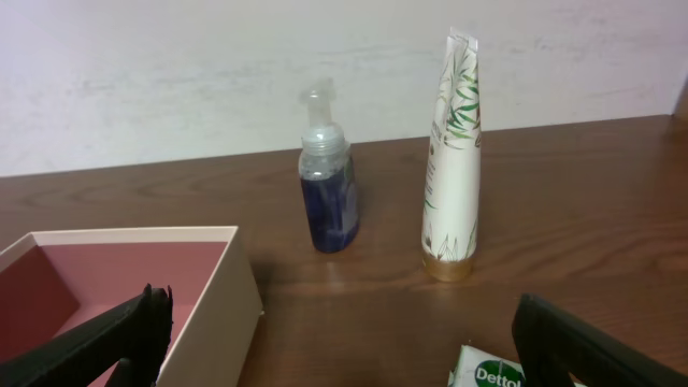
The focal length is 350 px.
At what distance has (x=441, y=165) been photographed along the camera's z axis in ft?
0.885

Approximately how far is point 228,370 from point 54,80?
55.9 cm

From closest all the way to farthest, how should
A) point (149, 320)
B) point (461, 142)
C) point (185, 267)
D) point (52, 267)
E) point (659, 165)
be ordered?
point (149, 320) < point (461, 142) < point (185, 267) < point (52, 267) < point (659, 165)

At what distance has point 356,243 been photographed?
381 millimetres

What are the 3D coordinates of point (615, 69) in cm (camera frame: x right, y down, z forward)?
(42.7, -19.1, 53.7)

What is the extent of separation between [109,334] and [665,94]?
0.775 meters

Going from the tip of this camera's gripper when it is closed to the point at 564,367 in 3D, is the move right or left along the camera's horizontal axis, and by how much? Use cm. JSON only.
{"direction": "right", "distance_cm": 4.9}

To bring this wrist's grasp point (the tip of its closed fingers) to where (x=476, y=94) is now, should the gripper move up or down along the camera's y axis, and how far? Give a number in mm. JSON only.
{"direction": "up", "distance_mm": 103}

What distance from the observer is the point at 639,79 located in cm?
54.5

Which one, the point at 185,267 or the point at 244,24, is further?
the point at 244,24

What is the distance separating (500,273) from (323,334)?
0.172m

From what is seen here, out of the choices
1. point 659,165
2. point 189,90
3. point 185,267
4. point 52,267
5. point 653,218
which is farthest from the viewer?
point 189,90

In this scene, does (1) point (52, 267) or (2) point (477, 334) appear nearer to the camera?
(2) point (477, 334)

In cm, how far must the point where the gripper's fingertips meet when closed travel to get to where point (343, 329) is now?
20.9

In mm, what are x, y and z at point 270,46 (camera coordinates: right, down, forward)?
(-104, -215, 515)

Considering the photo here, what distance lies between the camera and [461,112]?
24.5cm

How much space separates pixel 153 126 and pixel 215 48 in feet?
0.578

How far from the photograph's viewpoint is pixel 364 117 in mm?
574

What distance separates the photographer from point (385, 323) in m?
0.290

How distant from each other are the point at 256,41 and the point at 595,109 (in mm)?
554

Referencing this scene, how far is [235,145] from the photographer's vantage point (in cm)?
59.8

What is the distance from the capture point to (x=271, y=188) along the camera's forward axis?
0.504m

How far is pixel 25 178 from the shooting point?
24.67 inches

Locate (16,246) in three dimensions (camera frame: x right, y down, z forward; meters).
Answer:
(-0.259, 0.044, 0.276)

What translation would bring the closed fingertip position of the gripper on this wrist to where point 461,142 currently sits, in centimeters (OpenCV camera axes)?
(8.8, -7.1, 15.7)

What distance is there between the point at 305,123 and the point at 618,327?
0.467 m

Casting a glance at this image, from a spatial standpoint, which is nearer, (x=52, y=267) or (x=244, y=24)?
(x=52, y=267)
